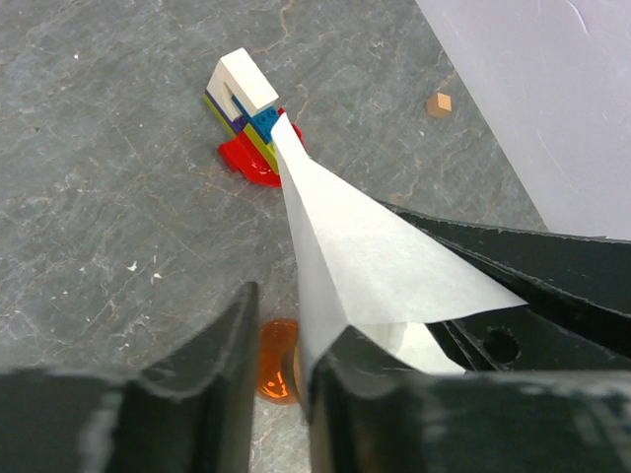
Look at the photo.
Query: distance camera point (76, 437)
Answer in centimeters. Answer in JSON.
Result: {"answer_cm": 2.9}
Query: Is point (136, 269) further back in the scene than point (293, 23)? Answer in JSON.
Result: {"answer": false}
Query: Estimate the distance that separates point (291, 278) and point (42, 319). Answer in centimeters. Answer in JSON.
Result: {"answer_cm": 25.3}
